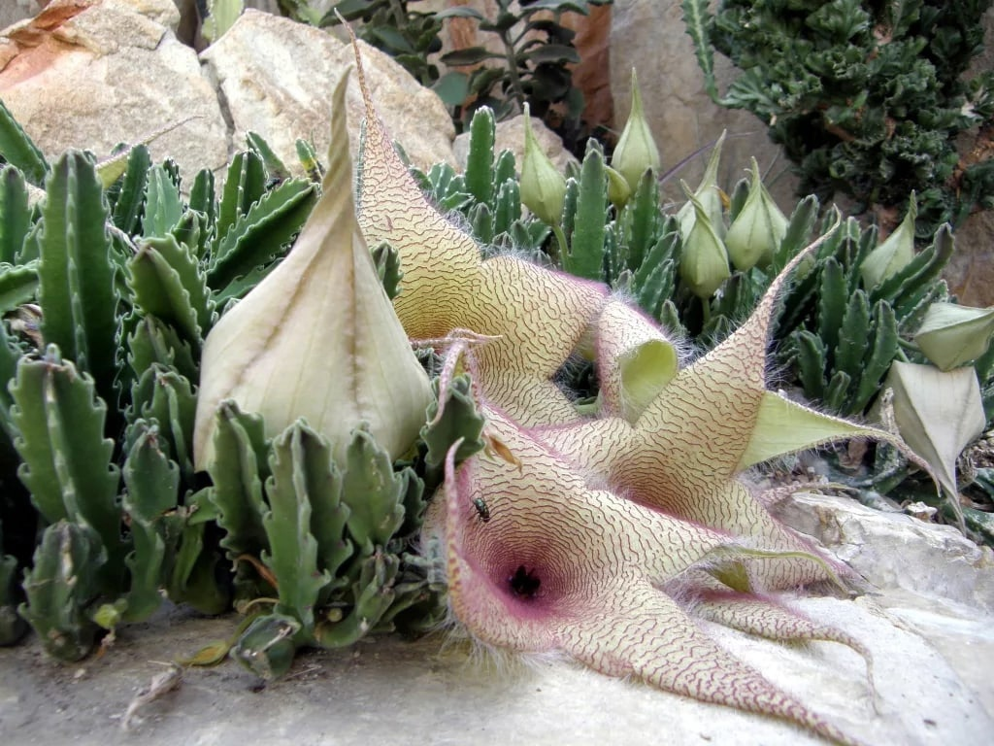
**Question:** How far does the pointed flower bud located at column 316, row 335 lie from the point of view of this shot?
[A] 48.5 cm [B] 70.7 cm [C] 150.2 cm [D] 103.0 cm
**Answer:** A

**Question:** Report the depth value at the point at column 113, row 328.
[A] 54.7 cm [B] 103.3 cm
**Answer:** A

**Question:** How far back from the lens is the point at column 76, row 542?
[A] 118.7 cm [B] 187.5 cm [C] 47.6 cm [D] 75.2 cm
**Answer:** C

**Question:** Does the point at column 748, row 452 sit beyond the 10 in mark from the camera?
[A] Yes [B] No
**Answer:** A

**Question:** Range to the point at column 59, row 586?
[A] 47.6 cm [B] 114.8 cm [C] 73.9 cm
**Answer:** A

